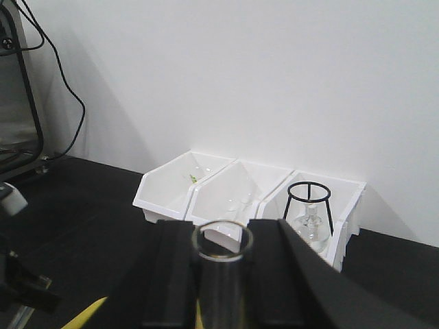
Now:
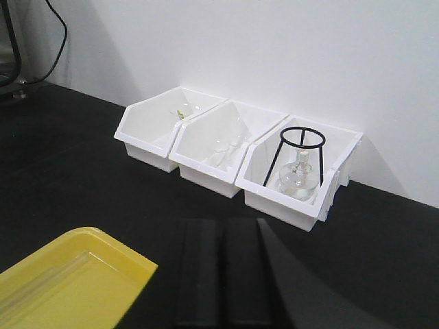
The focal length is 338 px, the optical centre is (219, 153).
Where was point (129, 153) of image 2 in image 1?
[147, 219]
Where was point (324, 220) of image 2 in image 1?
[339, 271]
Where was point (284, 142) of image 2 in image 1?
[292, 198]
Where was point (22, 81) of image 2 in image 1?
[45, 158]
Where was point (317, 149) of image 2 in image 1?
[324, 202]
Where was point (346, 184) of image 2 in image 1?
[357, 233]
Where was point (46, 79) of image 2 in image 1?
[67, 154]
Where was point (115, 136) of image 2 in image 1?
[134, 203]
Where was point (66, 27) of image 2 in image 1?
[84, 106]
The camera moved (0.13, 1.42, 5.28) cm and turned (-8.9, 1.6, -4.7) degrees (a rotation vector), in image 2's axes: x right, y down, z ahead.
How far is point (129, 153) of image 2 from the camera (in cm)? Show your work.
Same point in image 1: (147, 219)
Lens distortion: small
Corrected for the turn = (147, 219) rotated by (8.9, -1.6, 4.7) degrees = (135, 160)
Disparity in y = 160 - 153 = 7 px, too small to triangulate
Depth by eye ~ 77.5 cm
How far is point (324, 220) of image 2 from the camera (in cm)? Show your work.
Same point in image 1: (339, 271)
Lens distortion: small
Corrected for the turn = (339, 271) rotated by (8.9, -1.6, 4.7) degrees = (316, 222)
Disparity in x = 316 - 324 = -8 px, too small to triangulate
Depth by eye ~ 59.3 cm
